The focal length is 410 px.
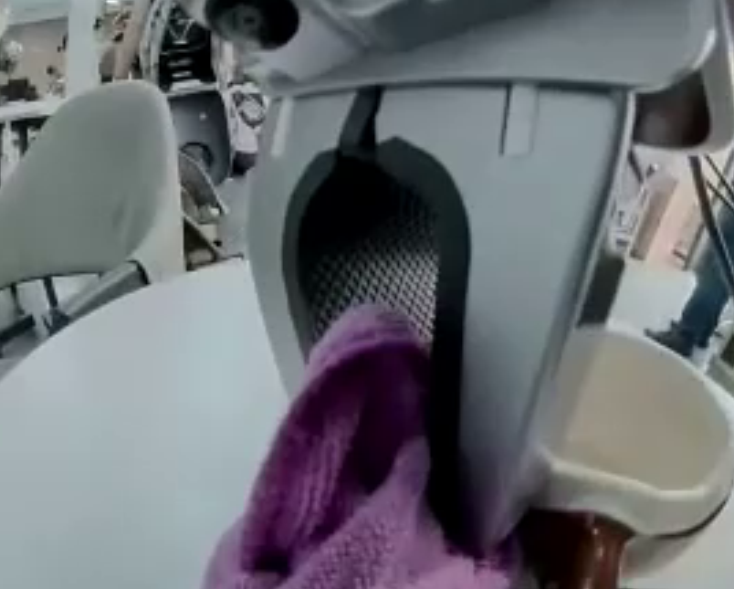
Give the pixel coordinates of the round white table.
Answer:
[61, 527]

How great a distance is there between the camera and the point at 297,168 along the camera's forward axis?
13.8cm

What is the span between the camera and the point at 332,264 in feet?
0.462

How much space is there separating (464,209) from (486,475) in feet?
0.219

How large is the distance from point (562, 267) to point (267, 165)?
0.103m

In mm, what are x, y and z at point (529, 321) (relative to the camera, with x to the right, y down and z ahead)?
(36, 5, 90)

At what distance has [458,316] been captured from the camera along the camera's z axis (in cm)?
10.2

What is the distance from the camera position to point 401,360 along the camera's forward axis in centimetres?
10.5

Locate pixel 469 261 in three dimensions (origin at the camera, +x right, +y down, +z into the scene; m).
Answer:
(0.024, -0.008, 0.100)

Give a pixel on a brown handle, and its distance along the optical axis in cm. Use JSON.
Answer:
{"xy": [576, 576], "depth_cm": 7.1}

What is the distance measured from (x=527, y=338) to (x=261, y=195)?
10.1 centimetres

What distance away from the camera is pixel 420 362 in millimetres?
106

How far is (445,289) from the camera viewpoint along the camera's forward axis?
10.4 cm

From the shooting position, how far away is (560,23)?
0.254 feet

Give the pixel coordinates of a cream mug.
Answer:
[639, 456]

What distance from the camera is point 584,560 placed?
0.072 metres

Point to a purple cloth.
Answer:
(338, 505)
